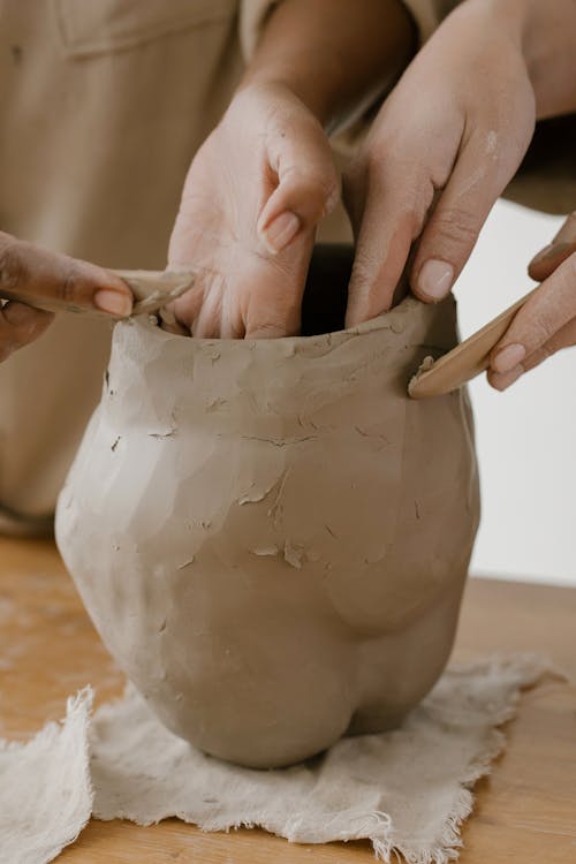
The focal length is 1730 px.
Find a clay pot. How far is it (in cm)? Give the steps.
Pixel: (274, 525)
Opposite edges: (236, 760), (333, 252)
Apparent size = √((333 − 236)² + (760 − 252)²) = 517 px
Real size ≈ 21.4 cm
Depth = focal length × real size ÷ apparent size = 1730 × 21.4 ÷ 517 = 71.6 cm
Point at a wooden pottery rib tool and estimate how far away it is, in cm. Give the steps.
Pixel: (462, 358)
Opposite edges: (412, 398), (537, 289)
Apparent size = √((537 − 412)² + (398 − 289)²) = 166 px
Real size ≈ 6.8 cm
Depth = focal length × real size ÷ apparent size = 1730 × 6.8 ÷ 166 = 70.9 cm
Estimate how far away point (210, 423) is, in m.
0.707
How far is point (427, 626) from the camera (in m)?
0.770
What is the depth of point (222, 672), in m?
0.725
